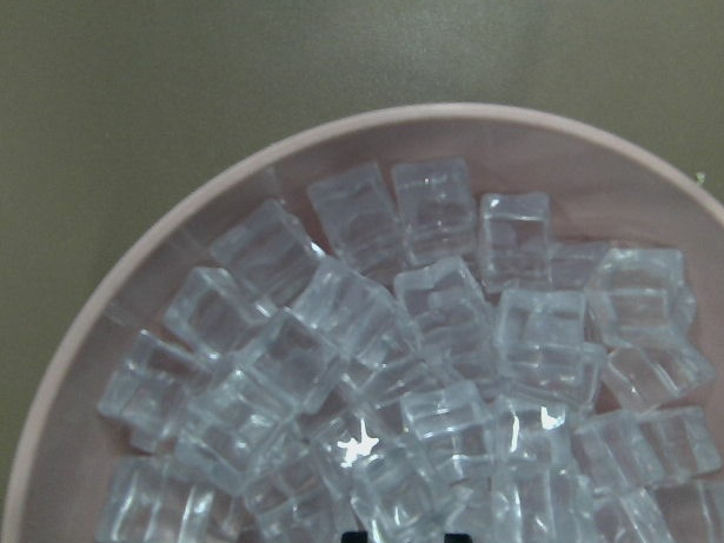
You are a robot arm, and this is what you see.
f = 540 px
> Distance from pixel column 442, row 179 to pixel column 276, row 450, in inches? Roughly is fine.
4 inches
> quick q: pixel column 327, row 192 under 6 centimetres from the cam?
nope
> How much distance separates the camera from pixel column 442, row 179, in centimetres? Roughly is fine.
15 centimetres
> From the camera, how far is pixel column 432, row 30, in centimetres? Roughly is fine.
22 centimetres
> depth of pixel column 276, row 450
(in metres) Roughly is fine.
0.16 metres
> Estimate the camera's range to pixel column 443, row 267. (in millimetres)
159 millimetres
